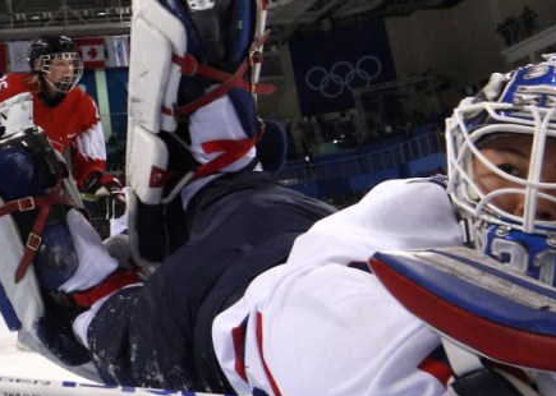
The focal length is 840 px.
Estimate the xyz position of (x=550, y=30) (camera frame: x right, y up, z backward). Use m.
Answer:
(6.02, 3.71, -18.38)

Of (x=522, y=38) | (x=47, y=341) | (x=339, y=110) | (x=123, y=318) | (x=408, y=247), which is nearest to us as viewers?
(x=408, y=247)

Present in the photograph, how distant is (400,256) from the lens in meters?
0.87

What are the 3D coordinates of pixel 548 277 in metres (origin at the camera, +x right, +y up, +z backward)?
(0.34, -0.10, -1.01)

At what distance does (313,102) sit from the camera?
23561mm

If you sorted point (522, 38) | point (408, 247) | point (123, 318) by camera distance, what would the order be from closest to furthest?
point (408, 247) → point (123, 318) → point (522, 38)

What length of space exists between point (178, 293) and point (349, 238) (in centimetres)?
60

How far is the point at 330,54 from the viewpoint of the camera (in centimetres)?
2381

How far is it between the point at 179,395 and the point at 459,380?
0.29m

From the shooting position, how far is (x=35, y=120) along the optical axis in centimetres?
343

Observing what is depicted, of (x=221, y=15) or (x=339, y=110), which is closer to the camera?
(x=221, y=15)

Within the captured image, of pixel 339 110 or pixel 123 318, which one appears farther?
pixel 339 110

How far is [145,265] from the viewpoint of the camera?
2.32 m

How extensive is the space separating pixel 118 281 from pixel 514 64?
18.6 metres

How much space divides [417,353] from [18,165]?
166cm

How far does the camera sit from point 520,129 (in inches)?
40.7

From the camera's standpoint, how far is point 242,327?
1186mm

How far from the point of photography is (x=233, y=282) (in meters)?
1.42

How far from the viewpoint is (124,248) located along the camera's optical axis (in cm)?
237

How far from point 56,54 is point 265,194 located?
5.91 ft

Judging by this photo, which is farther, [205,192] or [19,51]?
[19,51]

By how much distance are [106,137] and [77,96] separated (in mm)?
20011

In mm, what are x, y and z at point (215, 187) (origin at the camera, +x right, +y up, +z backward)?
(-156, 26, -2141)
